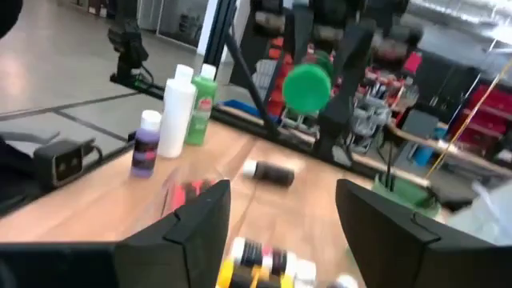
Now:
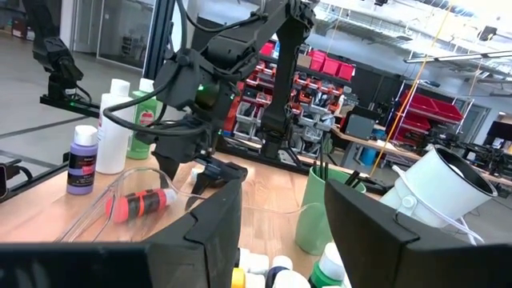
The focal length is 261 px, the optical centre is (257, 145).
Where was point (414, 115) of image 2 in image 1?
[486, 115]
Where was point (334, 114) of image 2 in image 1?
[391, 107]
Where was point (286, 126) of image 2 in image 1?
[347, 123]
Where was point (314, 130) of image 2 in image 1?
[366, 123]
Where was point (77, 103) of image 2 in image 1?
[140, 83]
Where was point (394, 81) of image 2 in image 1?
[467, 74]
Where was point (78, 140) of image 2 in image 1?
[144, 126]
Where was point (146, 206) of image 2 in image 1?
hidden
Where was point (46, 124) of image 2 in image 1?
[111, 96]
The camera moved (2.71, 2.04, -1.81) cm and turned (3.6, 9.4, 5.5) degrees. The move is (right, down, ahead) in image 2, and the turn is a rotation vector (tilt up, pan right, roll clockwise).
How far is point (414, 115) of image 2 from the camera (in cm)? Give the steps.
In image 1: (486, 115)
Lens distortion: small
Without the rotation = (486, 115) rotated by (-3.6, -9.4, -5.5) degrees = (415, 117)
Parallax in y = 117 - 115 = 2 px, too small to triangulate
Estimated depth ≈ 355.9 cm
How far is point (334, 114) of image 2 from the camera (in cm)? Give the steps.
In image 1: (391, 107)
Lens distortion: small
Without the rotation = (391, 107) rotated by (-3.6, -9.4, -5.5) degrees = (337, 116)
Parallax in x = 337 - 334 = 3 px, too small to triangulate
Estimated depth ≈ 219.9 cm
